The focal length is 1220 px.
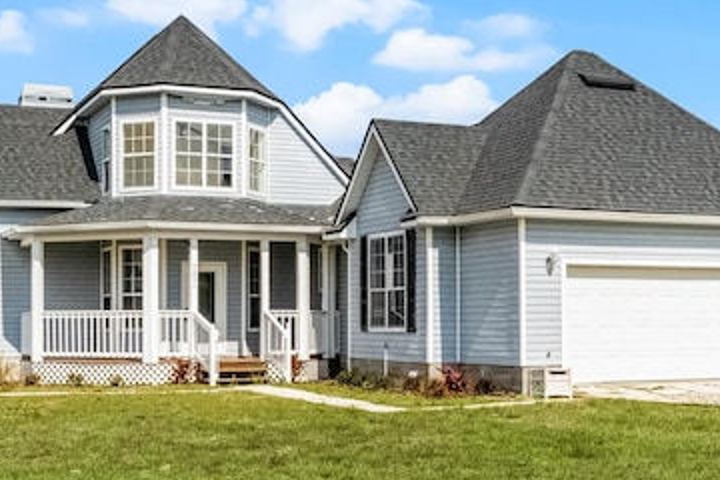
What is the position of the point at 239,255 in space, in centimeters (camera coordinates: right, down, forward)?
(-272, 34, 2739)

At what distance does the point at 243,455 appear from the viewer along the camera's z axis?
13.1 m

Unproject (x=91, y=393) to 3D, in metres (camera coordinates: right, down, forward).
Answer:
(-4.94, 2.81, 22.41)

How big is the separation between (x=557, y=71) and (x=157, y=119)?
8.70 m

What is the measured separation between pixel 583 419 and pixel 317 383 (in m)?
9.90

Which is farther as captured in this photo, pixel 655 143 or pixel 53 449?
pixel 655 143

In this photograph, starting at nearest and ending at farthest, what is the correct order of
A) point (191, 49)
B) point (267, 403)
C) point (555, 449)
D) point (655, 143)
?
1. point (555, 449)
2. point (267, 403)
3. point (655, 143)
4. point (191, 49)

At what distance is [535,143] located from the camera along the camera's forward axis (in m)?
22.0

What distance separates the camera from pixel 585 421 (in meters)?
15.8

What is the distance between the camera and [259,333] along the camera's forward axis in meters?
27.3

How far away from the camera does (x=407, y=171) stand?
22673 millimetres

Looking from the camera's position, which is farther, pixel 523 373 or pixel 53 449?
pixel 523 373

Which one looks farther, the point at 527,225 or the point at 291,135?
the point at 291,135

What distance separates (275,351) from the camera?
26070mm

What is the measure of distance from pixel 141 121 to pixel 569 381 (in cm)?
1184

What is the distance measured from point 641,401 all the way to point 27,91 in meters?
22.1

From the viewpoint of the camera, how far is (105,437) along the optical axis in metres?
14.9

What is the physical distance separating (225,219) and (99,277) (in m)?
4.06

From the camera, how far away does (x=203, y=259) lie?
1066 inches

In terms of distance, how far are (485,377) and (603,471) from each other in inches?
380

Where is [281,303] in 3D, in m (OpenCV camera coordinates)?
(-1.82, 1.45, 28.13)

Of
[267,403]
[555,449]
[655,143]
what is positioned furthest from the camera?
[655,143]

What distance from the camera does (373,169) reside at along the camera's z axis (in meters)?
24.3
